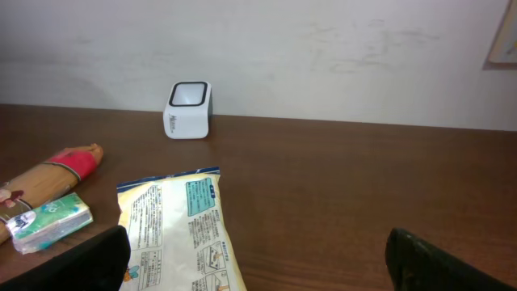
Say whether I should move up or down, in my camera's view, to point at the packet seen at (182,259). Tell me briefly.
Answer: Looks like down.
